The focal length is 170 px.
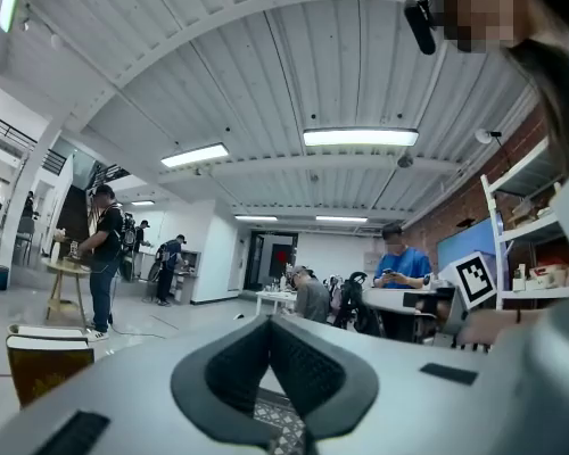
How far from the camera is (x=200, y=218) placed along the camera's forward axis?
13.415 feet

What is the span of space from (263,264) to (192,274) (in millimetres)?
2316

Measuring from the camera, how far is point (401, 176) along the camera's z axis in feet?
9.041

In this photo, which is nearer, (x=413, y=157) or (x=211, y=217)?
(x=413, y=157)

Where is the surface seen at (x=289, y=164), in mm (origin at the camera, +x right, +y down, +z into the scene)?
(88, -976, 2577)

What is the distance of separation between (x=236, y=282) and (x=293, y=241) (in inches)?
87.72

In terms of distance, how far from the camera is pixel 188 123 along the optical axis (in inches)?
77.36

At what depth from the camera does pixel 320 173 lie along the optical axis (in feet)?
9.904

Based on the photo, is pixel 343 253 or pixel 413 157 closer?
pixel 413 157

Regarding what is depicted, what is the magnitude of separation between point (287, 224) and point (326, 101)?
13.067 ft

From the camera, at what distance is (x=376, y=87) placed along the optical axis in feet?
4.535

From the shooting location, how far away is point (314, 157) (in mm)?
2502

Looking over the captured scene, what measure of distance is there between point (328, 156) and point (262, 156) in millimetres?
1042

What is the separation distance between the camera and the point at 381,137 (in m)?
1.561

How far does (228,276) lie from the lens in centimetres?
476.1

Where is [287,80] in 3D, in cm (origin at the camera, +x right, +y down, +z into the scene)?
(5.9, -149.1, 144.1)

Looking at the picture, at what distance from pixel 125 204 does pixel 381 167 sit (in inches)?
277.58

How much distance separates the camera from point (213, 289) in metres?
4.137

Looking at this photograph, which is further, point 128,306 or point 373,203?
point 373,203

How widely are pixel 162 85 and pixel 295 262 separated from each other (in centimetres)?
505.9

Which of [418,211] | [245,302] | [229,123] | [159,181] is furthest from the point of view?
[245,302]

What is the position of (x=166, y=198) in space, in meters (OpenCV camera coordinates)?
(-3.323, -0.851, 4.206)

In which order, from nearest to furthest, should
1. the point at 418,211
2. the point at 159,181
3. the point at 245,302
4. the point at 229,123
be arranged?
1. the point at 229,123
2. the point at 159,181
3. the point at 418,211
4. the point at 245,302
